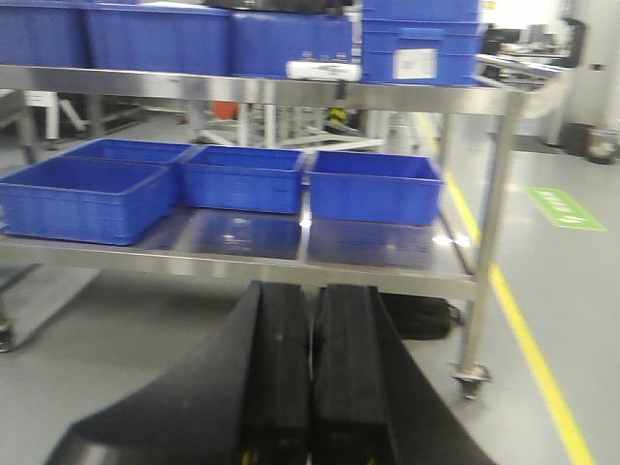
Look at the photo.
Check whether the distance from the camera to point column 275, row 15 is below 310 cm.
Yep.
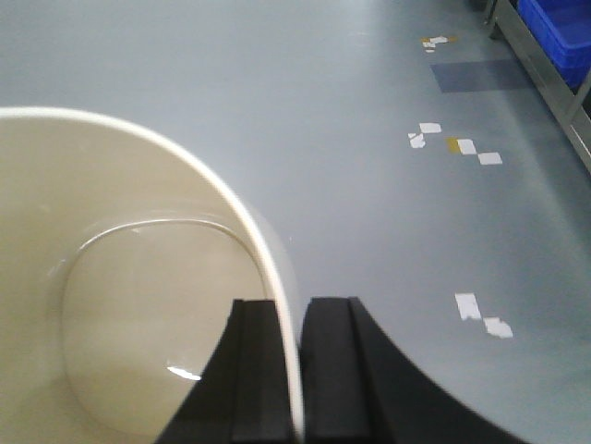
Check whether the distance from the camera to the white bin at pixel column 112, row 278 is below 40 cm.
Yep.
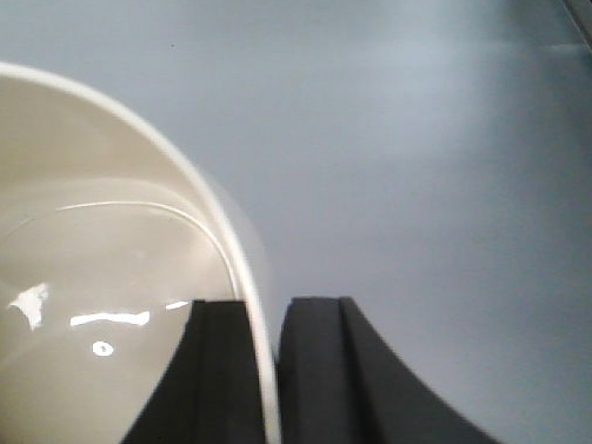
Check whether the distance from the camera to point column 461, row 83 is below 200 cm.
Yep.
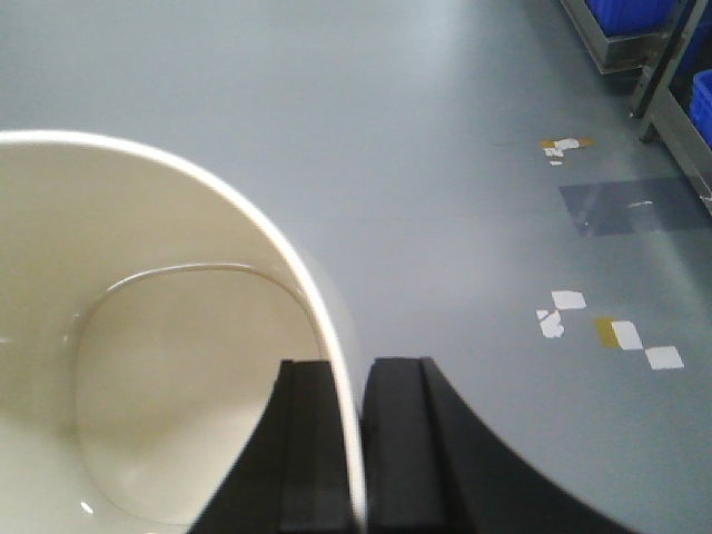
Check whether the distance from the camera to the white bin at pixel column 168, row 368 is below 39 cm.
Yep.
